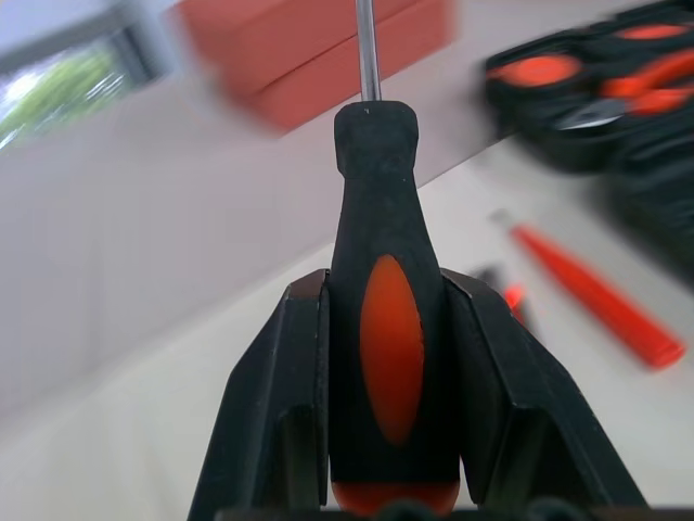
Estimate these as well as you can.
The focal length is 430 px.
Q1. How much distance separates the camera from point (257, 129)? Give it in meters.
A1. 0.374 meters.

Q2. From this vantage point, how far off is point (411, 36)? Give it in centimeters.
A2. 38.7 centimeters.

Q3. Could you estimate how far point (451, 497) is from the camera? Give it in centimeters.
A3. 6.7 centimeters.

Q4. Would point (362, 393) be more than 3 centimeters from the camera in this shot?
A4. Yes.

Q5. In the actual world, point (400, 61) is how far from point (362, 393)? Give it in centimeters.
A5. 38.8 centimeters.

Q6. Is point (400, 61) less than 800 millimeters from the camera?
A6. Yes.

